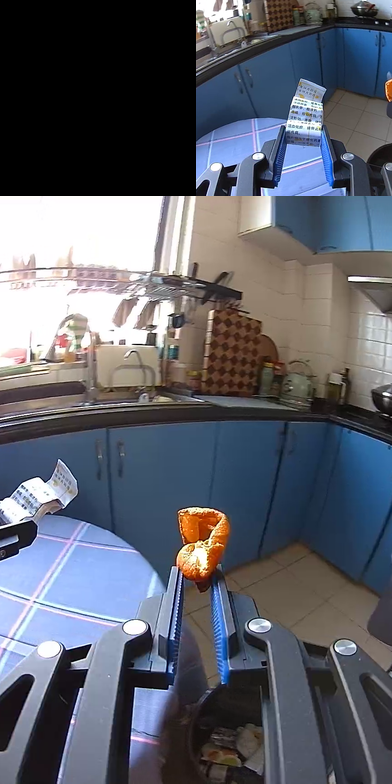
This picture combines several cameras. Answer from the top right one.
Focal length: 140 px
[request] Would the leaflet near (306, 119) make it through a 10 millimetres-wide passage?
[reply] no
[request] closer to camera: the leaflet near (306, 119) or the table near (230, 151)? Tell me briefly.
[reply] The leaflet, I think.
